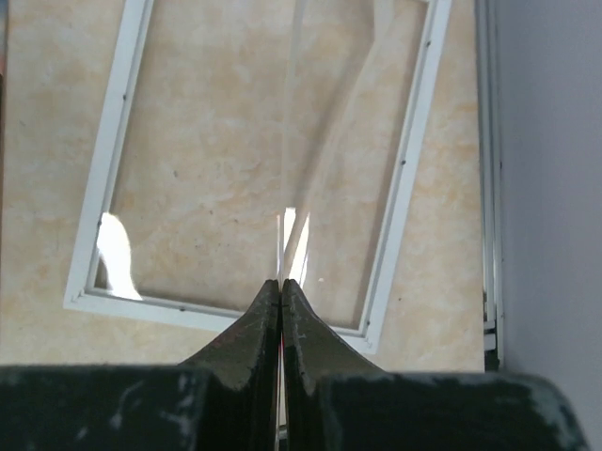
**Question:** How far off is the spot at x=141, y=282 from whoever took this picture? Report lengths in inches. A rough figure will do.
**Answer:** 17 in

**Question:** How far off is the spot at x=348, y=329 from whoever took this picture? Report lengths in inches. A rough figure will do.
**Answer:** 19 in

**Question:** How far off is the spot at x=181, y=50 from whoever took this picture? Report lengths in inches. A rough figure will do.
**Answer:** 17 in

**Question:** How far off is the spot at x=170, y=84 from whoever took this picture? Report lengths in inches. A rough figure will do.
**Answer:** 17 in

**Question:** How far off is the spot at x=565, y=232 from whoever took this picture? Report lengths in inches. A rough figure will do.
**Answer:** 19 in

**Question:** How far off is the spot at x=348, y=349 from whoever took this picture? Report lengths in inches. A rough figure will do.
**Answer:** 3 in

